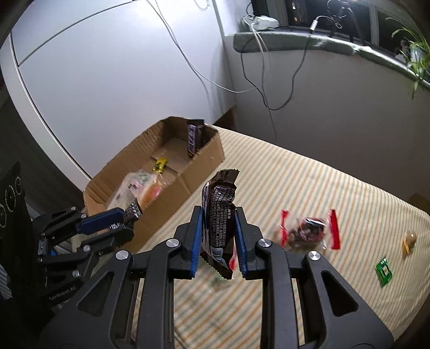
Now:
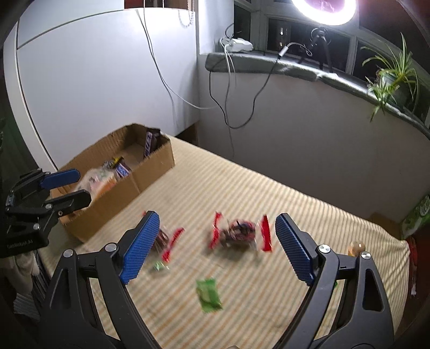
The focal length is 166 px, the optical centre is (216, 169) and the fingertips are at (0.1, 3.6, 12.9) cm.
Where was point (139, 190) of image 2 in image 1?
[189, 191]
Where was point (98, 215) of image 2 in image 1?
[145, 227]
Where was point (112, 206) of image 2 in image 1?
[160, 214]
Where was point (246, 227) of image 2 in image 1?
[317, 226]
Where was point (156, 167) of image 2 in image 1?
[206, 163]
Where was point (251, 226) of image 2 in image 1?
[321, 224]
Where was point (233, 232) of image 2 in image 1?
[303, 232]
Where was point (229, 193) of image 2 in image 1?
[290, 185]
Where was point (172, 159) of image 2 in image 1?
[222, 152]
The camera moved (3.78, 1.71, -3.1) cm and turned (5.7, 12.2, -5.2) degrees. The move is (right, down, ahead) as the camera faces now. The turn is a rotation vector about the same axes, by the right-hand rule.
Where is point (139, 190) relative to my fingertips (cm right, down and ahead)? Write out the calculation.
Match in image 1: (189, 191)
Lens distortion: too large to triangulate
Depth by eye ~ 27.8 cm
Right of the camera ~ -14.0 cm
Down from the camera ~ 3.7 cm
From the fingertips = (right, down, depth) - fingertips = (-14.0, 3.7, 27.8) - (0.1, 3.6, 12.9) = (-14.1, 0.1, 14.9) cm
Would the fingertips close on that exact spot? no
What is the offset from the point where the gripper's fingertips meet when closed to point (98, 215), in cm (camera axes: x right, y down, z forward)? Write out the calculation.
Match in image 1: (145, 227)
Lens distortion: too large to triangulate
Depth by eye ~ 20.9 cm
Right of the camera ~ -19.0 cm
Down from the camera ~ 7.4 cm
From the fingertips = (right, down, depth) - fingertips = (-19.0, 7.4, 20.9) - (0.1, 3.6, 12.9) = (-19.1, 3.8, 8.0) cm
Would the fingertips close on that exact spot? no
